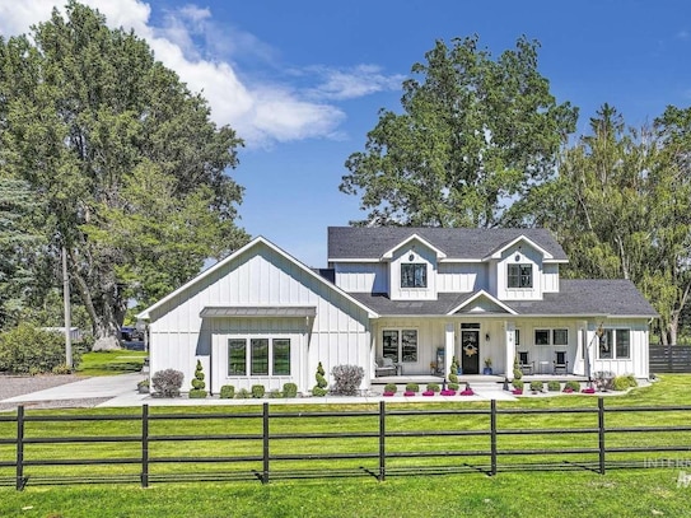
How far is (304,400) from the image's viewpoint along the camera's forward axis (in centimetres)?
2202

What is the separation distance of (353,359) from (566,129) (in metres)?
29.8

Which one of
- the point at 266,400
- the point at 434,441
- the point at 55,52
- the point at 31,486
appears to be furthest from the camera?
the point at 55,52

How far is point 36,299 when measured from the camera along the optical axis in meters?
47.9

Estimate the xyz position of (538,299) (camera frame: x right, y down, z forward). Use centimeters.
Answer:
(916, 193, 2819)

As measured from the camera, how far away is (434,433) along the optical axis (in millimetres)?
10545

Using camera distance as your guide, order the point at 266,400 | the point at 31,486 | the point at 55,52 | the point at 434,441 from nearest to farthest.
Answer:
the point at 31,486 → the point at 434,441 → the point at 266,400 → the point at 55,52

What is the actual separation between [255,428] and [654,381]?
20204 mm

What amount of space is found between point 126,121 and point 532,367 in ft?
108

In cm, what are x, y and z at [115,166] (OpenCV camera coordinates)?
(-1687, -681, 4436)

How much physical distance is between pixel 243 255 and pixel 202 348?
393cm

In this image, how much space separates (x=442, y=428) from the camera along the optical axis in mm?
16755

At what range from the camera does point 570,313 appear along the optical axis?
26453 millimetres

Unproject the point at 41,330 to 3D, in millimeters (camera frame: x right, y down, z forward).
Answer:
(-16263, 3815, 32468)

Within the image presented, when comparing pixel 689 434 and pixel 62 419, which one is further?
pixel 689 434

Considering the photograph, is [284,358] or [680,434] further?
[284,358]

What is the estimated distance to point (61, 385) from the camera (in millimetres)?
26962

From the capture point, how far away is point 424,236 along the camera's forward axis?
101 ft

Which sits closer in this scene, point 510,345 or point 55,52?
point 510,345

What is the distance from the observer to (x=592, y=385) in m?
25.3

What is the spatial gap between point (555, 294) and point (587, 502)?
812 inches

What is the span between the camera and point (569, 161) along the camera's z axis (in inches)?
1625

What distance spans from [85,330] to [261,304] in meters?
54.3
